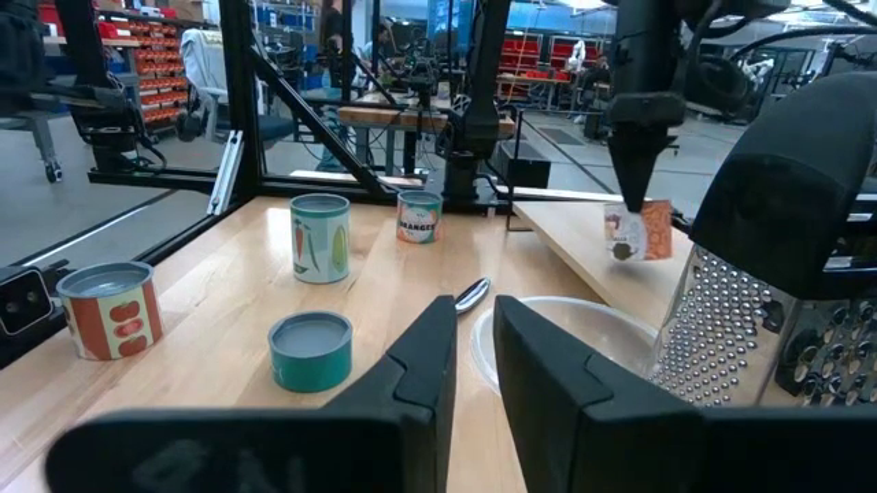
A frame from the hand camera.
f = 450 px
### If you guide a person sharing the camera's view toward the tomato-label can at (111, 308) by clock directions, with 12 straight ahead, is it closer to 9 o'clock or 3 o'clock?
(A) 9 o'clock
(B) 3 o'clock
A

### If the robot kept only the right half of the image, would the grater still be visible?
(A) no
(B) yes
B

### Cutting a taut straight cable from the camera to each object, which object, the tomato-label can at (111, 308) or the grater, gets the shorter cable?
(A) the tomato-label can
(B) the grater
B

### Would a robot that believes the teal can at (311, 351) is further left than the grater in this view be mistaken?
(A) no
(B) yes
A

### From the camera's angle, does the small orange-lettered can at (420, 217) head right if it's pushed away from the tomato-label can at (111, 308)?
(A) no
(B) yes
B

